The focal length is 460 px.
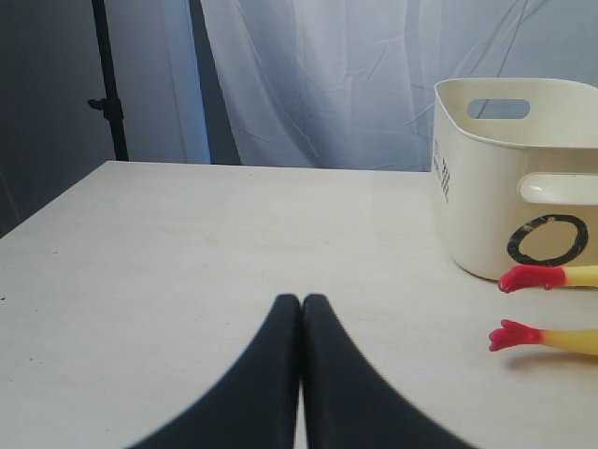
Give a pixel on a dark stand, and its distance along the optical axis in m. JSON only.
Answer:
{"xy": [107, 84], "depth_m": 0.788}

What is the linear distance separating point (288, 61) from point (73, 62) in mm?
484

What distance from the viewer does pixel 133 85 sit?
111.1 centimetres

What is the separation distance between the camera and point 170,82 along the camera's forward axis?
108.4cm

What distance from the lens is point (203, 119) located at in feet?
3.519

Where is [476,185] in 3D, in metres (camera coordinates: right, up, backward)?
(0.159, 0.016, -0.411)

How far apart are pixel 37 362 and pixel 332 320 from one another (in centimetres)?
36.3

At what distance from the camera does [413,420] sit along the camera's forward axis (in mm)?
65

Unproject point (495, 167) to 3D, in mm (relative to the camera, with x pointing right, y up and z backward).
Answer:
(166, 30, -388)

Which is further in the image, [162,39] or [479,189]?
[162,39]

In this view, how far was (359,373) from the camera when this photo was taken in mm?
79

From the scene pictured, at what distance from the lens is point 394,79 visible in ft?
2.581

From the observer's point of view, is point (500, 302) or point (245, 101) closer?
point (500, 302)

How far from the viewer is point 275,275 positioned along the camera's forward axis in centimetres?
46.5

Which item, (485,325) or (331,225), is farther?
(331,225)

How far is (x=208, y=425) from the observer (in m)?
0.063

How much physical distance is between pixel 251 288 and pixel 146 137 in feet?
2.770

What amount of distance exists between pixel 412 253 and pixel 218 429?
0.450 metres
